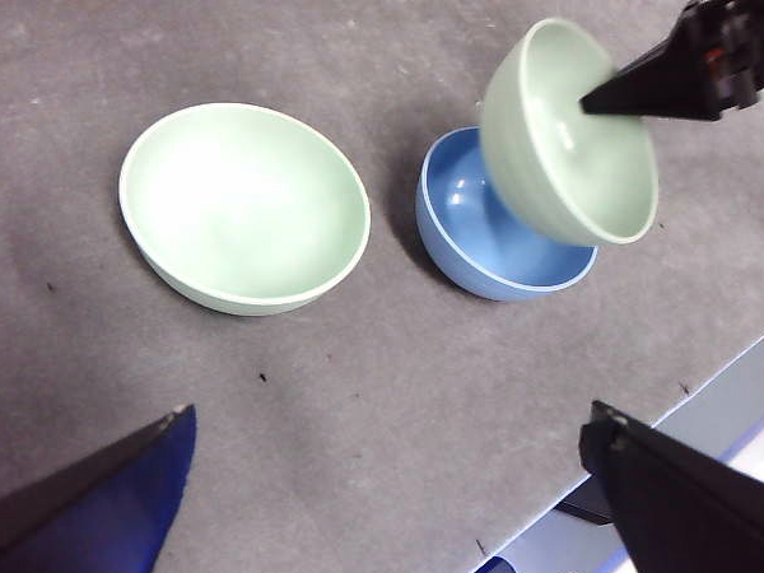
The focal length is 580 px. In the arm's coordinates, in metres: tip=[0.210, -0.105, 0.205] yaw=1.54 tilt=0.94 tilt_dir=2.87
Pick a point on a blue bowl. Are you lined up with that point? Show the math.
Blue bowl: pixel (503, 261)
Where the gripper would land if lowered straight down: (274, 555)
Error right in the image ≈ 0.150 m
Error up in the image ≈ 0.209 m
Image right, in the arm's axes = (cos(yaw), sin(yaw)) = (cos(1.54), sin(1.54)) = (0.031, 1.000)
Image up, in the arm's axes = (-sin(yaw), cos(yaw)) = (-1.000, 0.031)
Move = error right × image right + error up × image up = 0.150 × (0.031, 1.000) + 0.209 × (-1.000, 0.031) = (-0.204, 0.156) m
Target = tip + move = (0.210, -0.105) + (-0.204, 0.156) = (0.006, 0.051) m
Distance to move = √((-0.204)² + 0.156²) = 0.257 m
Lined up (within 0.02 m)? 0.257 ≥ 0.02, so no
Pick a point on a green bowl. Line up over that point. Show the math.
Green bowl: pixel (246, 206)
Where the gripper would land if lowered straight down: (274, 555)
Error right in the image ≈ -0.041 m
Error up in the image ≈ 0.207 m
Image right, in the arm's axes = (cos(yaw), sin(yaw)) = (cos(1.54), sin(1.54)) = (0.031, 1.000)
Image up, in the arm's axes = (-sin(yaw), cos(yaw)) = (-1.000, 0.031)
Move = error right × image right + error up × image up = -0.041 × (0.031, 1.000) + 0.207 × (-1.000, 0.031) = (-0.208, -0.035) m
Target = tip + move = (0.210, -0.105) + (-0.208, -0.035) = (0.002, -0.140) m
Distance to move = √((-0.208)² + (-0.035)²) = 0.211 m
Lined up already (within 0.02 m)? 0.211 ≥ 0.02, so no
